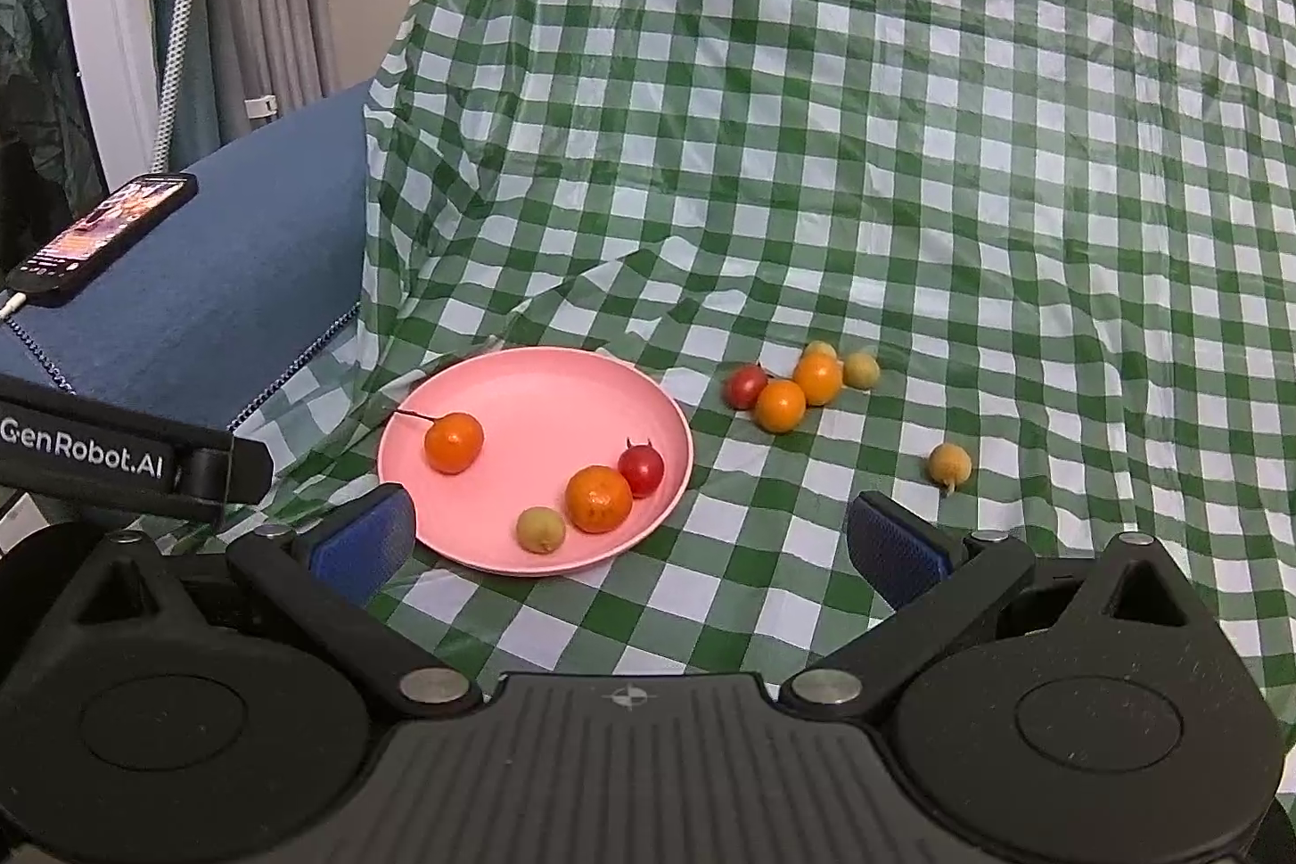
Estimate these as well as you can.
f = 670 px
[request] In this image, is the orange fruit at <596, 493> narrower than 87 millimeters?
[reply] yep
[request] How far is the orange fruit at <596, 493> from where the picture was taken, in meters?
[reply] The orange fruit at <596, 493> has a depth from the camera of 0.372 meters.
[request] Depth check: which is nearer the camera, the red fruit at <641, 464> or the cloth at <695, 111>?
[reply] When the red fruit at <641, 464> and the cloth at <695, 111> are compared by distance to the camera, the closer is the red fruit.
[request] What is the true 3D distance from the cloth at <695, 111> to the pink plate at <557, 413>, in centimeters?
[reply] The cloth at <695, 111> and the pink plate at <557, 413> are 36.4 centimeters apart.
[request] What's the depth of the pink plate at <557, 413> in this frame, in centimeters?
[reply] The pink plate at <557, 413> has a depth from the camera of 46.2 centimeters.
